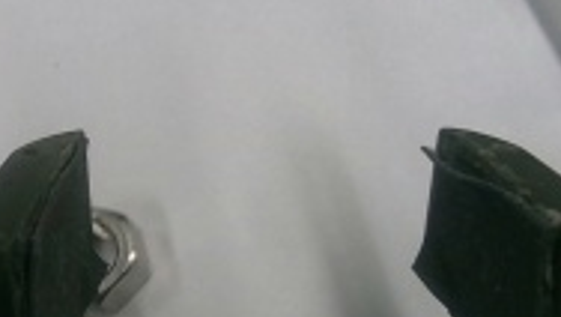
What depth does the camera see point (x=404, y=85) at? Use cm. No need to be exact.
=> 16 cm or so.
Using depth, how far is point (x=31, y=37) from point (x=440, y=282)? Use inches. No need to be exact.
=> roughly 5 in
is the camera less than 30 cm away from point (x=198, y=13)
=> Yes.
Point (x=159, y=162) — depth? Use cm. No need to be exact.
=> Approximately 16 cm.
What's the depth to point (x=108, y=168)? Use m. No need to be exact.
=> 0.16 m from the camera.
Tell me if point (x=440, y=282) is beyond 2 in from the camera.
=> Yes.
